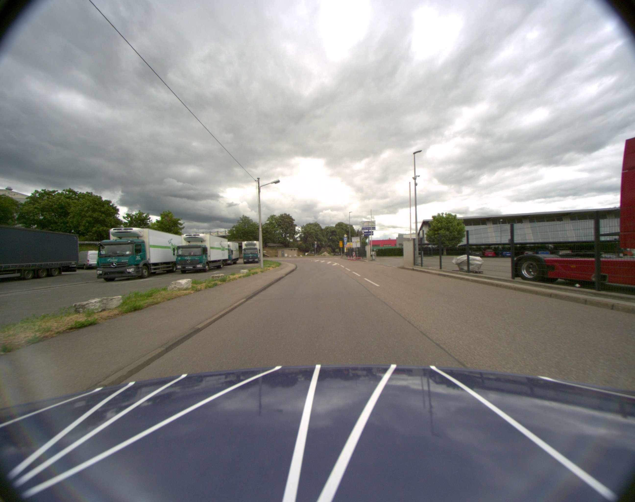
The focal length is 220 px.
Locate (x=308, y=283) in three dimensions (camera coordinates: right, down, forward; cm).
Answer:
(-58, 171, 1263)

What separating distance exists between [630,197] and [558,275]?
2.64 meters

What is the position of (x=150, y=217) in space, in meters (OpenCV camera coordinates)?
(-42.92, -9.12, 56.76)

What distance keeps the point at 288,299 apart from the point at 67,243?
2578 centimetres

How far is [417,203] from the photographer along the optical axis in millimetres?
17739

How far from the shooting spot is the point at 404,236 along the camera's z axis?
79.5m

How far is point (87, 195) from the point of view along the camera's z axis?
48.1 m

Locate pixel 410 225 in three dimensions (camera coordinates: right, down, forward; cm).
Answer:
(765, -229, 1850)

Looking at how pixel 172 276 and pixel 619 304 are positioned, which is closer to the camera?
pixel 619 304

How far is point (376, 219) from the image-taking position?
63.2 meters

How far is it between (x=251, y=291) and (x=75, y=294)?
344 inches

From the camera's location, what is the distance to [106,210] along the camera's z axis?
1613 inches

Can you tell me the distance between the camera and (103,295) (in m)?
9.93

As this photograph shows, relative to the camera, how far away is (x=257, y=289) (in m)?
10.4

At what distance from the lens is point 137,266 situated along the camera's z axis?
16660mm

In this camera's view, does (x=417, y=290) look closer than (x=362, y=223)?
Yes

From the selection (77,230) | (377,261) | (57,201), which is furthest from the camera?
(77,230)

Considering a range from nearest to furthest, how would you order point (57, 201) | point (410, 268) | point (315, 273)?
1. point (410, 268)
2. point (315, 273)
3. point (57, 201)

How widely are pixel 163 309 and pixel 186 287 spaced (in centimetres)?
271

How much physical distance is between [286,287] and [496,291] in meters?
8.84

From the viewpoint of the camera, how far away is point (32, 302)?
8888 millimetres

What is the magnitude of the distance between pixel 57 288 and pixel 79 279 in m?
5.38

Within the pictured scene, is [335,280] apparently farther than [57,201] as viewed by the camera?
No
